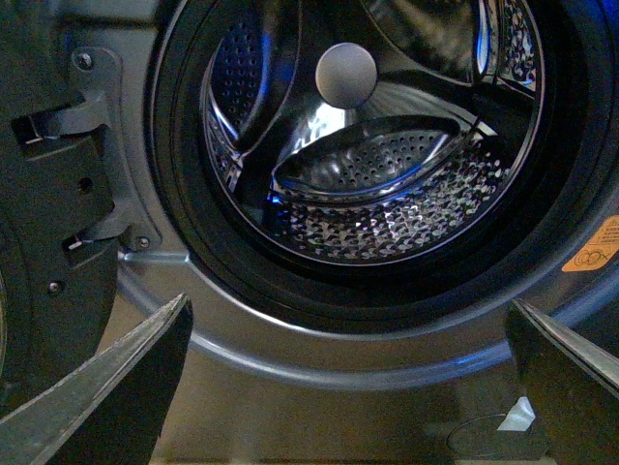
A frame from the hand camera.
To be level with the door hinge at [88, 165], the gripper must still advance 17.1 centimetres.
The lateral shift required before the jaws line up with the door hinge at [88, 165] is 16.0 centimetres to the left.
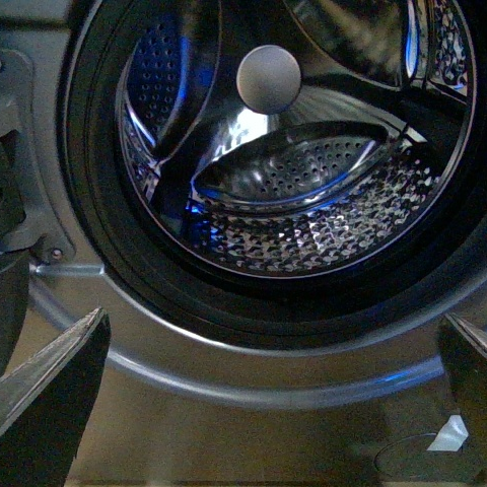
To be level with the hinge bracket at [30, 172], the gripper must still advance 19.6 centimetres.
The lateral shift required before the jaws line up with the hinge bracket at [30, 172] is 15.2 centimetres to the left.
